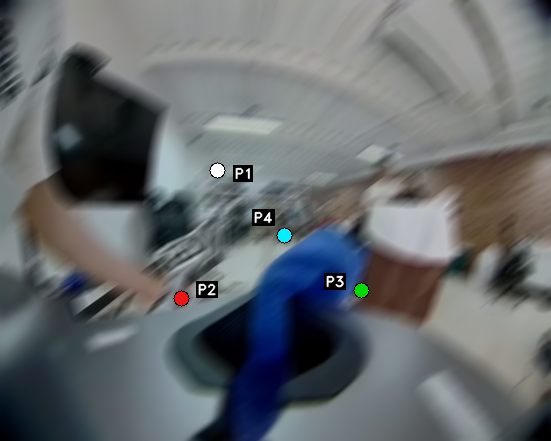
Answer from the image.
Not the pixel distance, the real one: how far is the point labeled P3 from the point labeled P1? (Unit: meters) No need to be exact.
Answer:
About 4.8 metres.
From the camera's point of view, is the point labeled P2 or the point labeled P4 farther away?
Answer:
The point labeled P4.
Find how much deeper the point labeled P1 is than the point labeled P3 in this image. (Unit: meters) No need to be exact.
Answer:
About 3.7 metres.
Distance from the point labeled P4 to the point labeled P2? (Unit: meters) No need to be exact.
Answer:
About 4.9 metres.
